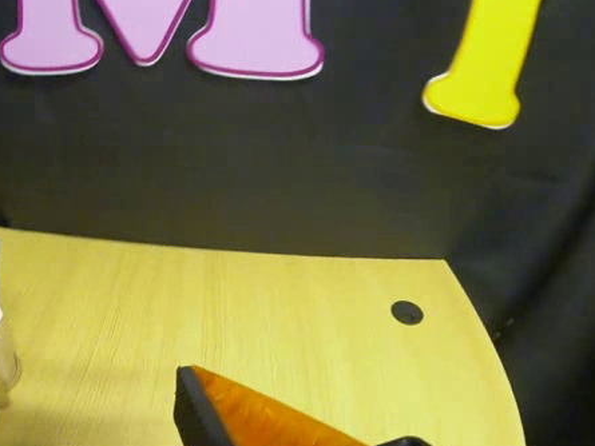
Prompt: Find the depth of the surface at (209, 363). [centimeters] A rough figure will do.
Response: 48 centimeters.

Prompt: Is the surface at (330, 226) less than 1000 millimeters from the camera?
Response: Yes.

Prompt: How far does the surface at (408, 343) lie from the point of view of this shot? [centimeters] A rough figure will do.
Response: 57 centimeters.

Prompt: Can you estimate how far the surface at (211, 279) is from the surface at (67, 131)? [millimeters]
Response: 307 millimeters.

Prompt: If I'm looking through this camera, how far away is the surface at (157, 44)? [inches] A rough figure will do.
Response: 16 inches.

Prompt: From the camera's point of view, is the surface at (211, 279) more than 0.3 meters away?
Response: Yes.

